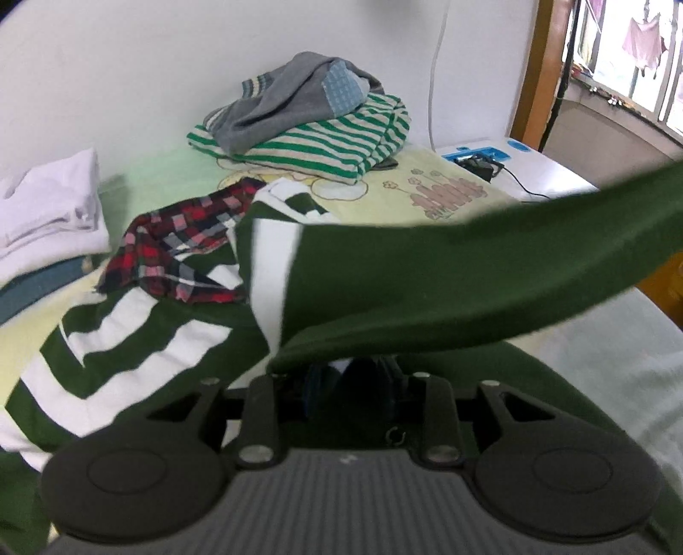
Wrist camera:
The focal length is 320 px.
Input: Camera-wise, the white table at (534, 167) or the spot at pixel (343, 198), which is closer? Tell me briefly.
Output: Should be the spot at pixel (343, 198).
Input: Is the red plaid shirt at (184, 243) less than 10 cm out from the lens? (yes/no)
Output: no
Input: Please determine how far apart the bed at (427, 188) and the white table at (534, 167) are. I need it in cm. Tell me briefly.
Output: Somewhere around 74.2 cm.
